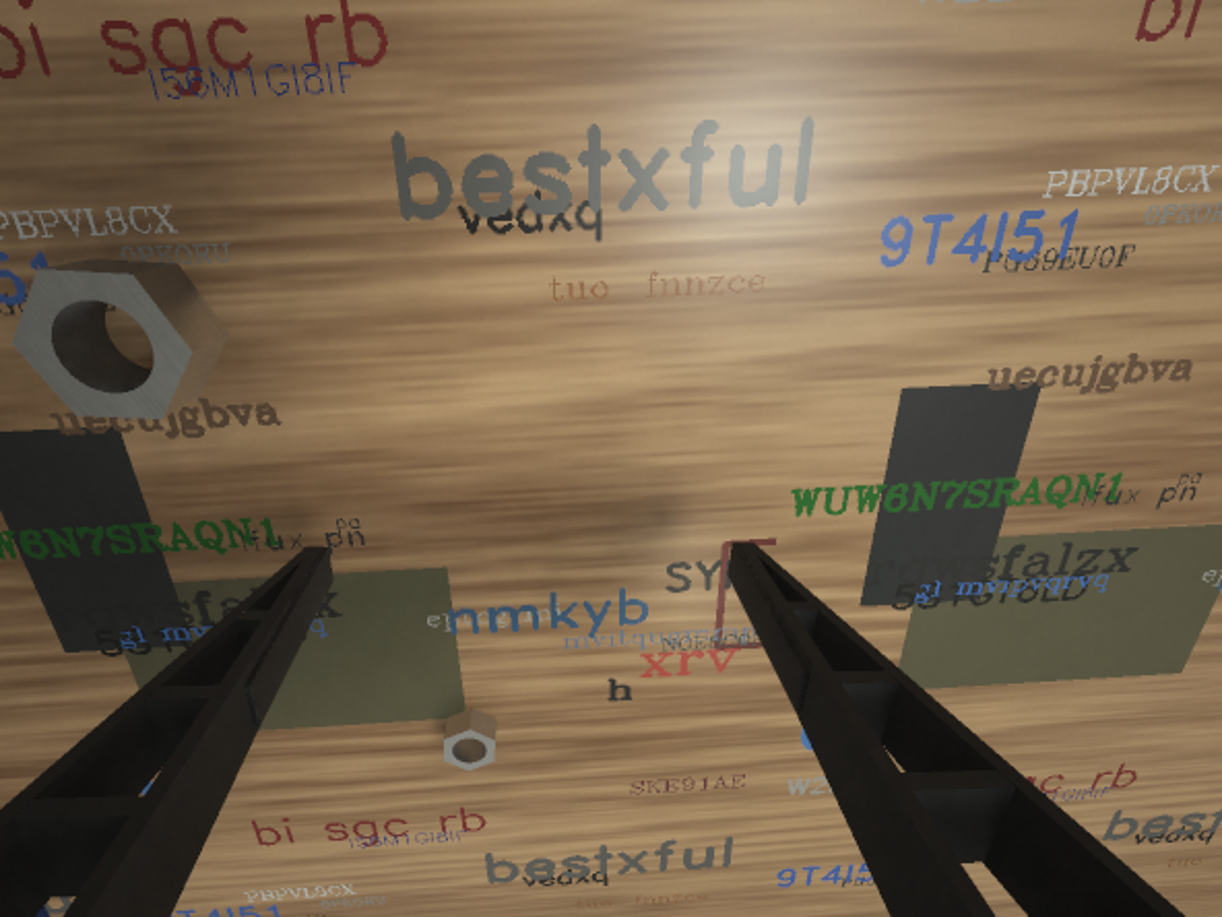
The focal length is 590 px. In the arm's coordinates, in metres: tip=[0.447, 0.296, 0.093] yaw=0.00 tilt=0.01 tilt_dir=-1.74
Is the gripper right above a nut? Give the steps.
Nut: pixel (469, 750)
Spot straight below the gripper: (533, 502)
Offset right in the image: about -0.022 m
Offset up in the image: about -0.091 m
Image right, in the arm's axes = (cos(yaw), sin(yaw)) = (cos(0.00), sin(0.00)) = (1.000, 0.000)
Image up, in the arm's axes = (-sin(yaw), cos(yaw)) = (0.000, 1.000)
Move = offset right * image right + offset up * image up = -0.022 * (1.000, 0.000) + (-0.091) * (0.000, 1.000) = (-0.022, -0.091) m
Goal = tip + move = (0.447, 0.296) + (-0.022, -0.091) = (0.425, 0.205) m
Length of the move = sqrt((-0.022)^2 + (-0.091)^2) = 0.094 m
Lined up (within 0.02 m)? 0.094 >= 0.02, so no
